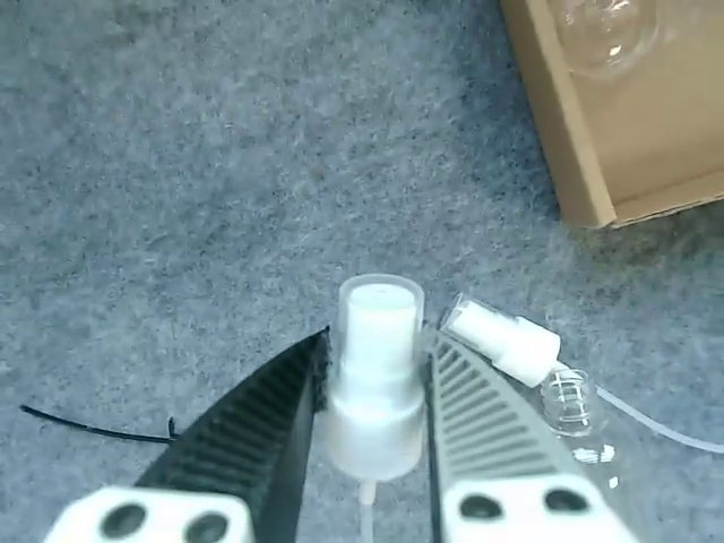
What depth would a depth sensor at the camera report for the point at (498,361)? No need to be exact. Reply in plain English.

The point at (498,361) lies at roughly 19 centimetres from the camera.

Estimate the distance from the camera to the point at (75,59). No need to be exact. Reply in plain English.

The range from the camera to the point at (75,59) is 21 centimetres.

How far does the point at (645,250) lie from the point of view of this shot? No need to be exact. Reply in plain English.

The estimated depth of the point at (645,250) from the camera is 19 centimetres.

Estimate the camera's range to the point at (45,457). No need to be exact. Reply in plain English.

The estimated depth of the point at (45,457) from the camera is 24 centimetres.

